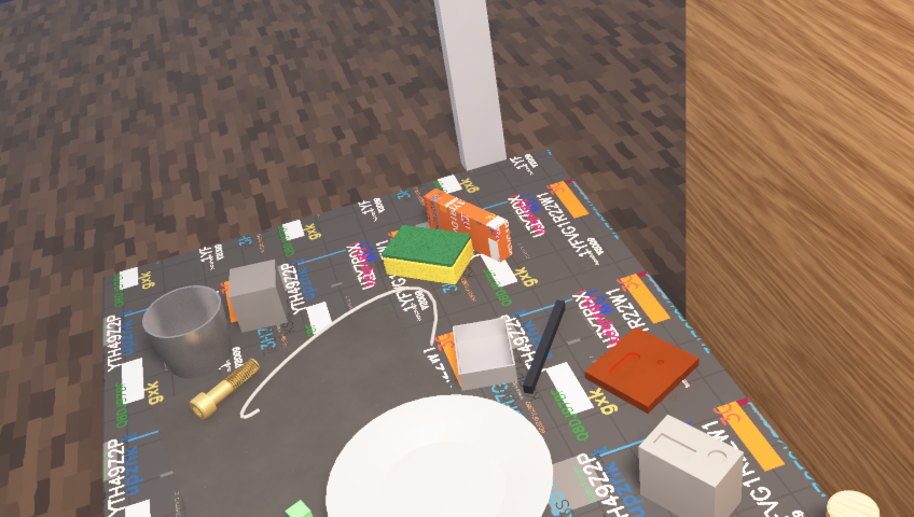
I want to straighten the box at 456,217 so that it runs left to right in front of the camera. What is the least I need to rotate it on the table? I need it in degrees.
~45°
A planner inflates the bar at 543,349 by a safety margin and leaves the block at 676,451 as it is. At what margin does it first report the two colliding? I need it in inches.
~6 inches
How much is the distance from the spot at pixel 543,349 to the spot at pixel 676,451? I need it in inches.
~9 inches
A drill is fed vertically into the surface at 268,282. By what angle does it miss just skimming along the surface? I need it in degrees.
~89°
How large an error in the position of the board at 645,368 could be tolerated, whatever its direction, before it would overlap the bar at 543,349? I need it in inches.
~2 inches
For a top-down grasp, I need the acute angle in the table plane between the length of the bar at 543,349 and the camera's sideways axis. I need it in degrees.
~71°
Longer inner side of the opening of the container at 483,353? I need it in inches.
~3 inches
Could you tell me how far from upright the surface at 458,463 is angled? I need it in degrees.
~90°
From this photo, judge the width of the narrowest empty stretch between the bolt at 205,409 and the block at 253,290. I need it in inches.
~3 inches
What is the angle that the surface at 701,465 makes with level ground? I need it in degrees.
~0°
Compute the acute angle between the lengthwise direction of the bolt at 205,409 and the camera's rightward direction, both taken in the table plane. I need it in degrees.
~51°
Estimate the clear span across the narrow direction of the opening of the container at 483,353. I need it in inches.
~2 inches
